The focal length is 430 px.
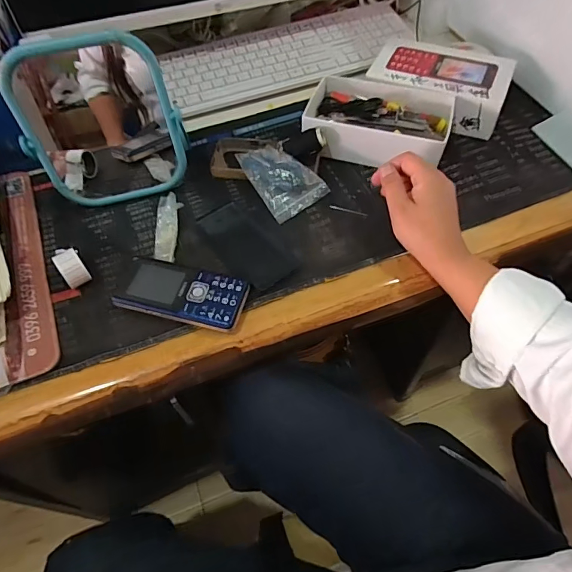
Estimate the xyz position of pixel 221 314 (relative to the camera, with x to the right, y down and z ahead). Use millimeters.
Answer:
(-61, 27, 402)

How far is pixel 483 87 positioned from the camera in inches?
20.44

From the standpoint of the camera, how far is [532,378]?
0.35 metres

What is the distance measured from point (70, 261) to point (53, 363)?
9.9cm

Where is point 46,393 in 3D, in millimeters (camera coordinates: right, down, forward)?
(-217, 97, 387)

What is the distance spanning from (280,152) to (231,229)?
4.46 inches

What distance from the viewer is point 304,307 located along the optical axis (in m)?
0.43

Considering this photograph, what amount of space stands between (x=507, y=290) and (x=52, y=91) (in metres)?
2.65

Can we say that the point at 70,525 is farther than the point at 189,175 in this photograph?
Yes

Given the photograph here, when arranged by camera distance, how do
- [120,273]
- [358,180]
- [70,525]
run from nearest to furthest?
[120,273] < [358,180] < [70,525]

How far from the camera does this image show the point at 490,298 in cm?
37.2

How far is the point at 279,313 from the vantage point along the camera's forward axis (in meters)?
0.42

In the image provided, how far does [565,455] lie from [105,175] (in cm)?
59.1

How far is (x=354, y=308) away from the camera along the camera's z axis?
43.6cm

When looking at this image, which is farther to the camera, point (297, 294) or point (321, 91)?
point (321, 91)

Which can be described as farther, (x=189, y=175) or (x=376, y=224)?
(x=189, y=175)

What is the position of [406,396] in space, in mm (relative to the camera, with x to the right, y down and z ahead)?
(313, 287, 1107)

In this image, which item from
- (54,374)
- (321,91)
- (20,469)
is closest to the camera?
(54,374)

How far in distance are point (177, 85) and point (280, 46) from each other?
17.1 centimetres

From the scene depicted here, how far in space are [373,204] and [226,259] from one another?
0.589ft

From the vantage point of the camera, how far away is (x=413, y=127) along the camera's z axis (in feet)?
1.68

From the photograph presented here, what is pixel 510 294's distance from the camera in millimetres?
362

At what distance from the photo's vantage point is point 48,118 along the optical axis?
7.550ft
